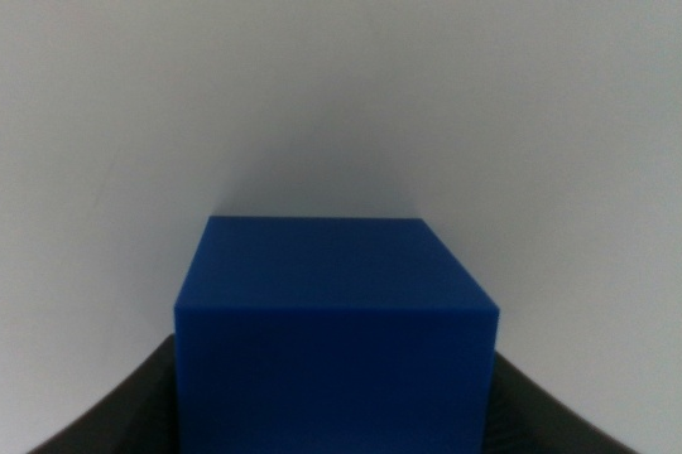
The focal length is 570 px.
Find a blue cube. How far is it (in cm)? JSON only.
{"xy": [335, 314], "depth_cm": 9.5}
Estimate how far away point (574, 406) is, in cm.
16.8
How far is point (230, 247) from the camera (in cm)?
12.5
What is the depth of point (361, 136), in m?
0.14
